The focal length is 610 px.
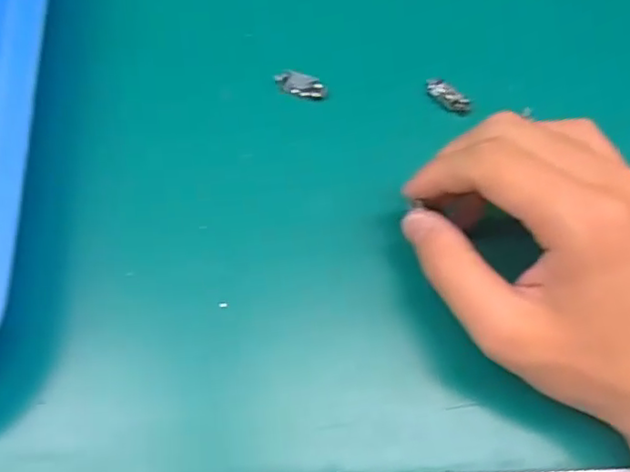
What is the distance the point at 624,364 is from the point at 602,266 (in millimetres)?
36

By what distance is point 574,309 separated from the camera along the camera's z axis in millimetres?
213

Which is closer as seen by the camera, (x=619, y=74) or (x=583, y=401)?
(x=583, y=401)

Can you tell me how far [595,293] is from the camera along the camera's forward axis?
0.207 meters

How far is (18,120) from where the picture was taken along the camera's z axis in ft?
0.834

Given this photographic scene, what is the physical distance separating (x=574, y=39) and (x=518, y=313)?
23.2 centimetres

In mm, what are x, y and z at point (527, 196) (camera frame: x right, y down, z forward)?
(73, -14, 211)

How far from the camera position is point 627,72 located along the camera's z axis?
0.373m

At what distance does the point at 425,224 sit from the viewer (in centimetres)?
24.8

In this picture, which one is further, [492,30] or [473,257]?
[492,30]

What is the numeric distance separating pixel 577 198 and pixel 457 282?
56mm

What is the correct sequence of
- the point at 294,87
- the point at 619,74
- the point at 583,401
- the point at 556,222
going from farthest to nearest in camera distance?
the point at 619,74, the point at 294,87, the point at 583,401, the point at 556,222

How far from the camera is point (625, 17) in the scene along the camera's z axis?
0.379 m

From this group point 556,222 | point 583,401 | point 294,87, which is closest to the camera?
point 556,222

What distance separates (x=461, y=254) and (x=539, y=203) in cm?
4.0

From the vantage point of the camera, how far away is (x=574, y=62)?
0.378 meters

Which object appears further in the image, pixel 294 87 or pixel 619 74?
pixel 619 74

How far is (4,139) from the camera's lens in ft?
0.819

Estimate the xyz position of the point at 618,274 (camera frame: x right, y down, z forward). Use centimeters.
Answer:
(10.1, 1.3, 20.5)

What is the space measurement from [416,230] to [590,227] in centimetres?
6.9

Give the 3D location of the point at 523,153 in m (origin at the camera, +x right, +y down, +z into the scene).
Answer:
(0.074, -0.030, 0.217)

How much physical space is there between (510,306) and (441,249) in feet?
0.111

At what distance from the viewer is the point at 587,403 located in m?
0.227
